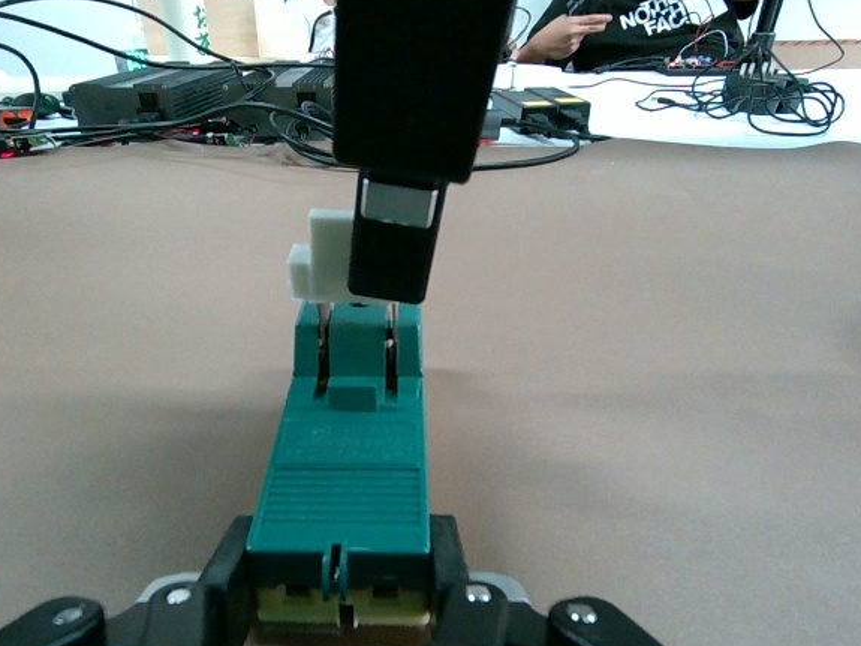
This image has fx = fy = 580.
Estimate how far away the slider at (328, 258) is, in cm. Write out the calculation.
True size ≈ 2.7 cm
Edge pixels: (327, 210), (329, 301)
Size in pixels = sqrt((329 - 327)^2 + (301 - 210)^2) = 91 px
Depth = focal length * true size / size in pixels = 580 * 2.7 / 91 = 17.2 cm
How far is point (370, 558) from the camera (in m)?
0.133
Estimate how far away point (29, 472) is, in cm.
19.9
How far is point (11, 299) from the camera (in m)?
0.313
